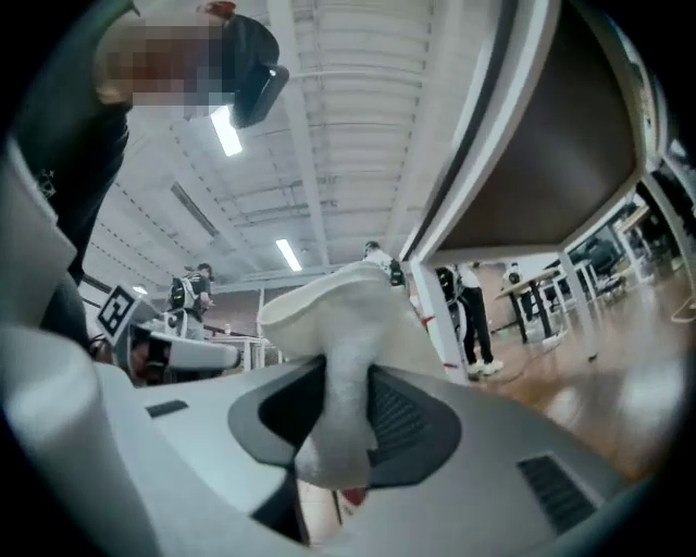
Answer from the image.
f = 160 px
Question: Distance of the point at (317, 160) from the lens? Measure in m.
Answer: 2.01m

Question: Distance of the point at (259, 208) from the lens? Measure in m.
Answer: 2.62m

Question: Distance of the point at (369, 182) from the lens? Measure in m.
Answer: 2.41m

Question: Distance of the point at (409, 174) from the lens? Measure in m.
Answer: 2.10m

